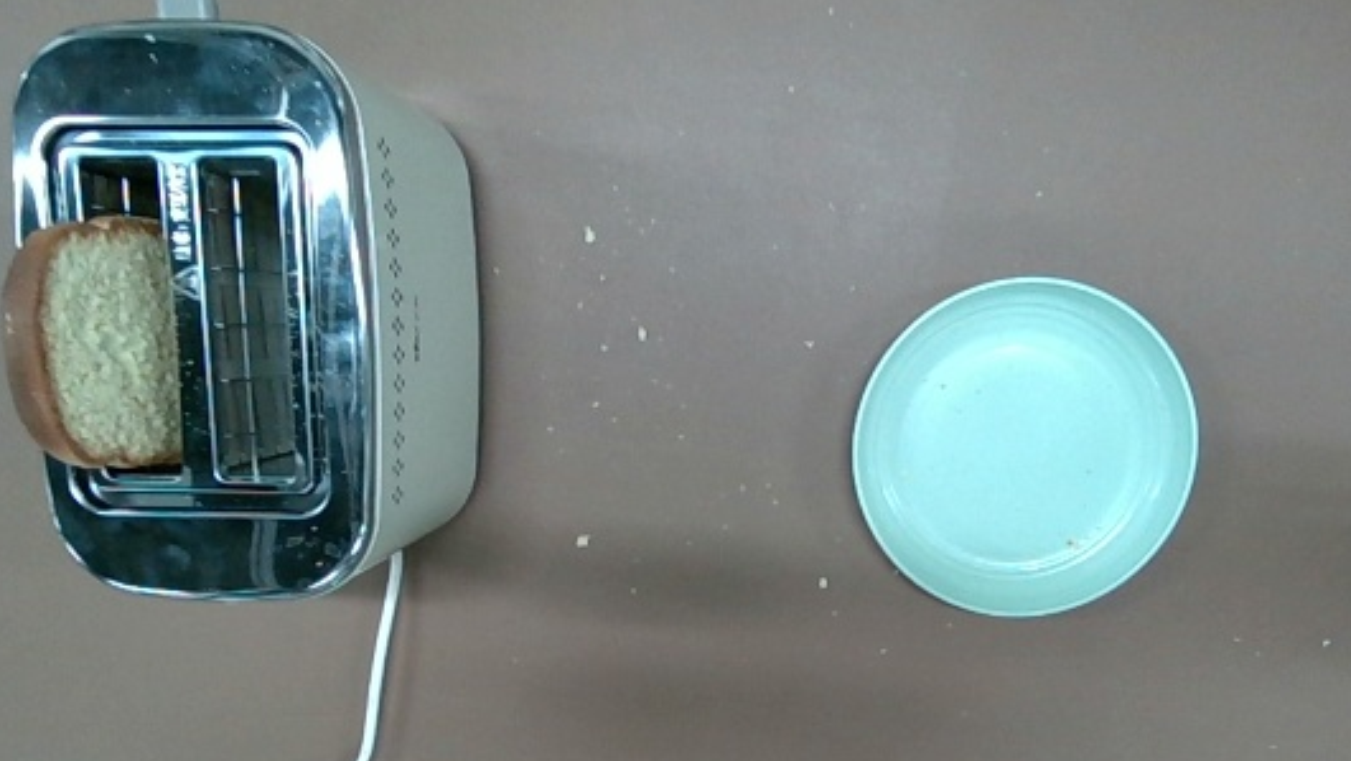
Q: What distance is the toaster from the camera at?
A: I'd estimate 0.408m.
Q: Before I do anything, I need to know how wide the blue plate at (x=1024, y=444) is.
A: Around 0.198m, I'd say.
